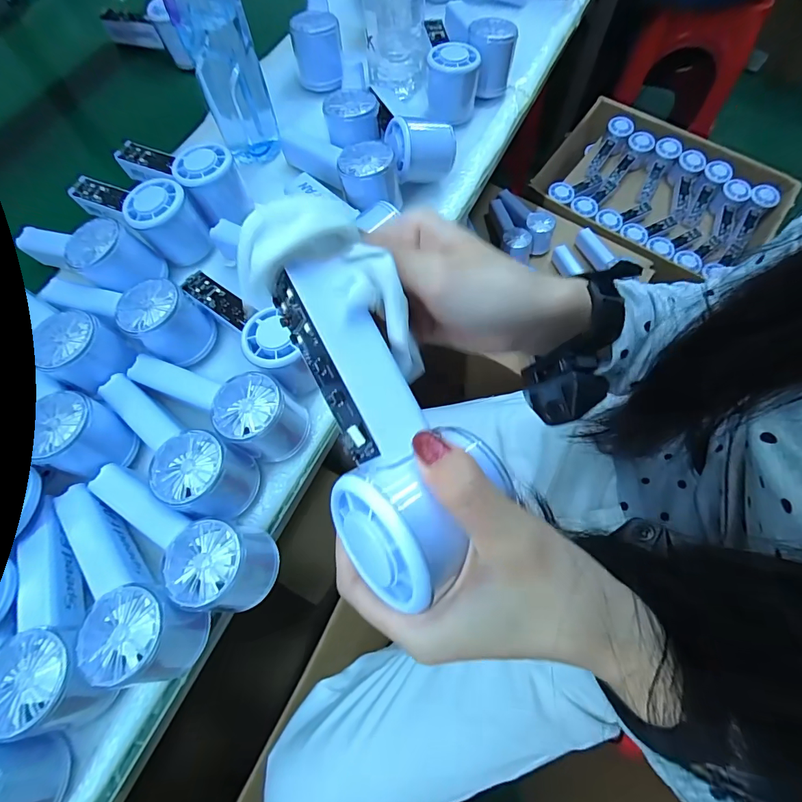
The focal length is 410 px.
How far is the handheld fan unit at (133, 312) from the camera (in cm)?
36.3
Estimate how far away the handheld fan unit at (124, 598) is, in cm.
28.3
